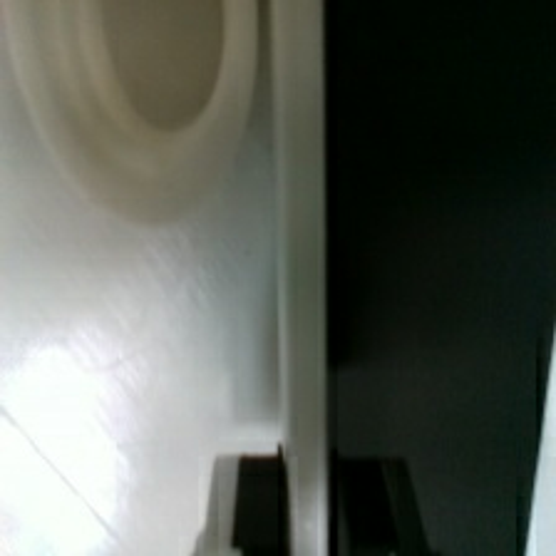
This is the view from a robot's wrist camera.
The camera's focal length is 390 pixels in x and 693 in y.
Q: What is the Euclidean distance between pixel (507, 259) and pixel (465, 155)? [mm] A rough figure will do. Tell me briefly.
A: distance from pixel (507, 259) to pixel (465, 155) is roughly 21 millimeters
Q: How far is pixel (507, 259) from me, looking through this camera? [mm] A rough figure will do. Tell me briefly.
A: The distance between the lens and pixel (507, 259) is 102 millimeters.
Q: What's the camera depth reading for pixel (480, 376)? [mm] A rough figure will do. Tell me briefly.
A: The camera sees pixel (480, 376) at a depth of 109 millimeters.
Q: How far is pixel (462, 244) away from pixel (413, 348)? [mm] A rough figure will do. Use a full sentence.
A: The segment joining pixel (462, 244) and pixel (413, 348) has a length of 20 millimeters.
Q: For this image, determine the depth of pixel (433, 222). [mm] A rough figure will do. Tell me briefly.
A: Pixel (433, 222) appears at a camera distance of 99 millimeters.
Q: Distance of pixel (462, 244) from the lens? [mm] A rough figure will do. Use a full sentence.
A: In this image, the depth of pixel (462, 244) is roughly 101 millimeters.
